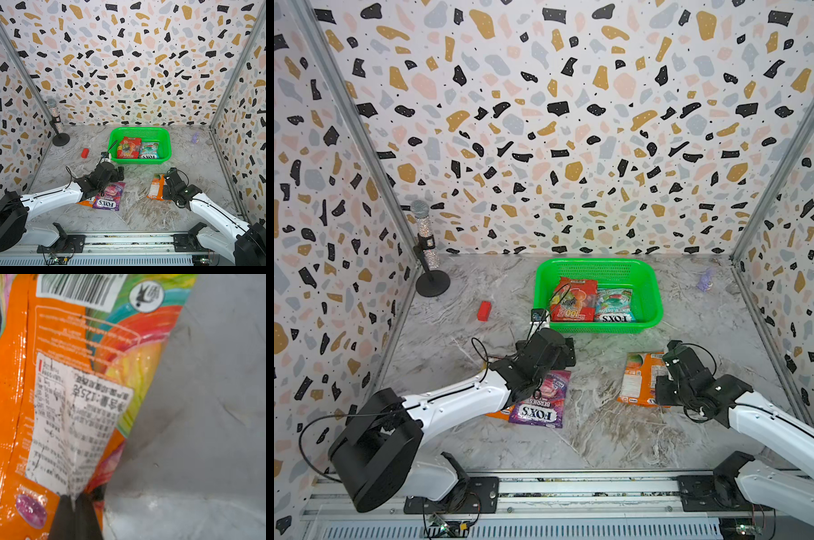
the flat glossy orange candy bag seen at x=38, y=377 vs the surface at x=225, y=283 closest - The flat glossy orange candy bag seen at x=38, y=377
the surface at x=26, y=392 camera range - 10 centimetres
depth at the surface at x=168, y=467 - 15 centimetres
